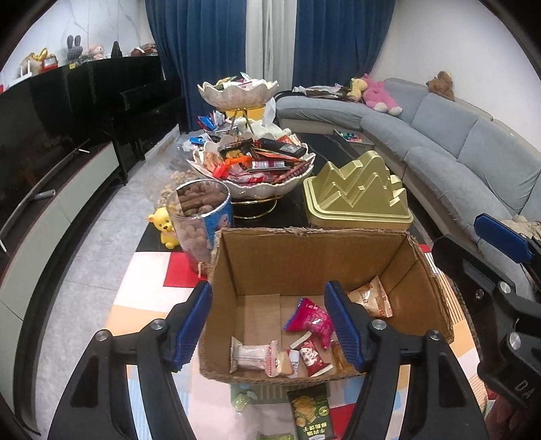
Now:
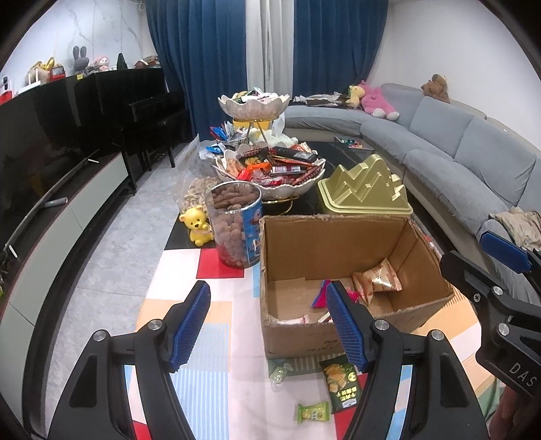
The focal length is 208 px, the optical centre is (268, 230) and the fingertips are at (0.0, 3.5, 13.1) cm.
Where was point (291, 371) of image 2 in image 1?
[255, 400]
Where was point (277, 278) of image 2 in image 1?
[246, 293]
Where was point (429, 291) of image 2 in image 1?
[424, 322]
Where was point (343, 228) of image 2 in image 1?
[323, 244]
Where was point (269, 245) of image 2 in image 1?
[231, 260]
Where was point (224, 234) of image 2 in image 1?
[188, 240]
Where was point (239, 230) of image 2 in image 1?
[204, 237]
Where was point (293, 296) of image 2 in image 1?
[264, 315]
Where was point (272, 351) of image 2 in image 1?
[236, 375]
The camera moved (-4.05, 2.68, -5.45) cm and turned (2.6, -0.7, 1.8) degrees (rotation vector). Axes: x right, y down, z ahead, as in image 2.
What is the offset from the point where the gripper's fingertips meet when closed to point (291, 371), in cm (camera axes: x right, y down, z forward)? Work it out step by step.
Same point in image 1: (255, 400)
Lens distortion: too large to triangulate
Depth: about 25.2 cm
Right of the camera: about 3.5 cm
Down from the camera: about 20.7 cm
From the fingertips = (right, down, depth) - fingertips = (3.5, 20.7, 25.2) - (0.0, 3.5, 13.1) = (3.5, 17.2, 12.1) cm
Would closing now pinch that exact spot? no
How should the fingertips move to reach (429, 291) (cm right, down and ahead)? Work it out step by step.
Same point in image 1: (424, 322)
Lens distortion: too large to triangulate
Depth: about 21.8 cm
Right of the camera: about 22.6 cm
Down from the camera: about 8.6 cm
From the fingertips = (right, down, depth) - fingertips = (22.6, 8.6, 21.8) - (0.0, 3.5, 13.1) = (22.6, 5.1, 8.7) cm
Would closing now pinch that exact spot? no
